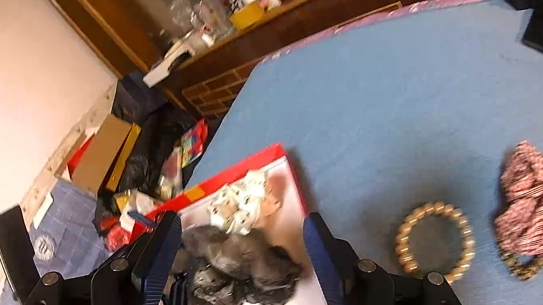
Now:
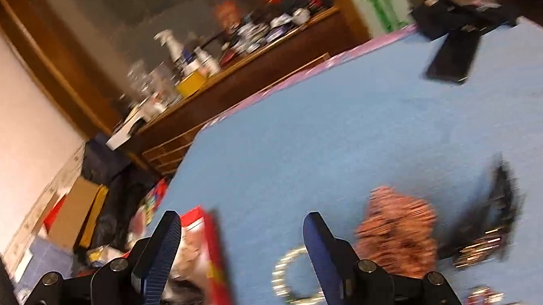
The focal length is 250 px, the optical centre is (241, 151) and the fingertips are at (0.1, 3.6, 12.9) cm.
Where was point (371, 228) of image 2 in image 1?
[524, 188]
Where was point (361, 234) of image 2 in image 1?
[516, 195]
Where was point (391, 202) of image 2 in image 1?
[539, 161]
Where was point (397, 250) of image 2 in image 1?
out of view
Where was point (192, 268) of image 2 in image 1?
[272, 227]
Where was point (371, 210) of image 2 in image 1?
[517, 167]
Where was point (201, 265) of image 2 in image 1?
[284, 223]
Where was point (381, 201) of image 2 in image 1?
[530, 157]
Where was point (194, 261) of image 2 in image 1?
[273, 218]
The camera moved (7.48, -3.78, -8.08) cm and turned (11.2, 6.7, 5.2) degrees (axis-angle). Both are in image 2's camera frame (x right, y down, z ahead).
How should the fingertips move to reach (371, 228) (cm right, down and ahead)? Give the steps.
Same point in image 1: (524, 188)
Lens distortion: too large to triangulate
Depth by eye ~ 17.7 cm
Right of the camera ~ 10.6 cm
Down from the camera ~ 6.3 cm
From the fingertips = (right, down, depth) - fingertips = (10.6, 6.3, 17.7) - (0.1, 3.6, 12.9) = (10.5, 2.7, 4.8) cm
If I closed now, would that point be between the fingertips? no
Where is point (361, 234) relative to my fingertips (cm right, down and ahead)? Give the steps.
Same point in image 1: (516, 195)
Lens distortion: too large to triangulate
Depth by eye ~ 18.0 cm
Right of the camera ~ 9.9 cm
Down from the camera ~ 6.9 cm
From the fingertips = (right, down, depth) - fingertips = (9.9, 6.9, 18.0) - (0.1, 3.6, 12.9) = (9.8, 3.3, 5.1) cm
If I closed now, would that point be between the fingertips? no
